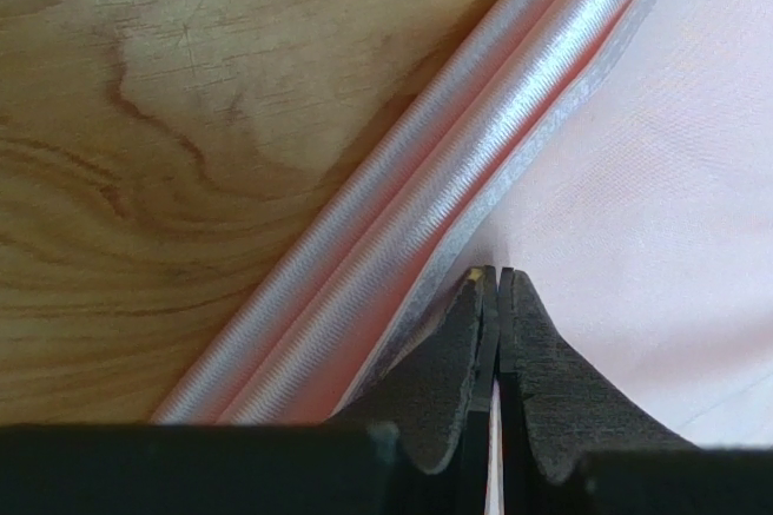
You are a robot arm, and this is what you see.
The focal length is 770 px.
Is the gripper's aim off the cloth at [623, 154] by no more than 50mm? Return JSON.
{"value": true}
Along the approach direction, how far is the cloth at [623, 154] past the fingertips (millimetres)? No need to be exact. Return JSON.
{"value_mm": 33}
